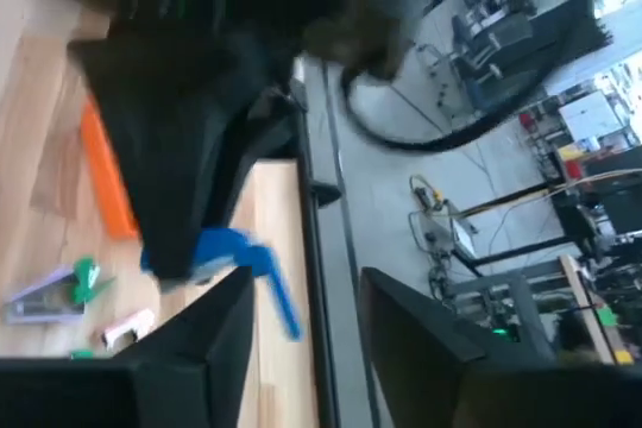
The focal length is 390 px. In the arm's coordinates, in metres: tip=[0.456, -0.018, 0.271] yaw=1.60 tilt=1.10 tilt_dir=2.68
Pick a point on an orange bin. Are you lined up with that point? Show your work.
Orange bin: at (113, 203)
Spot straight below the gripper: (25, 382)
Error right in the image ≈ 0.023 m
Error up in the image ≈ 0.157 m
Image right, in the arm's axes = (cos(yaw), sin(yaw)) = (cos(1.60), sin(1.60)) = (-0.029, 1.000)
Image up, in the arm's axes = (-sin(yaw), cos(yaw)) = (-1.000, -0.029)
Move = error right * image right + error up * image up = 0.023 * (-0.029, 1.000) + 0.157 * (-1.000, -0.029) = (-0.158, 0.018) m
Goal = tip + move = (0.456, -0.018) + (-0.158, 0.018) = (0.298, 0.000) m
Length of the move = sqrt((-0.158)^2 + 0.018^2) = 0.159 m
Lined up (within 0.02 m)? 0.159 >= 0.02, so no
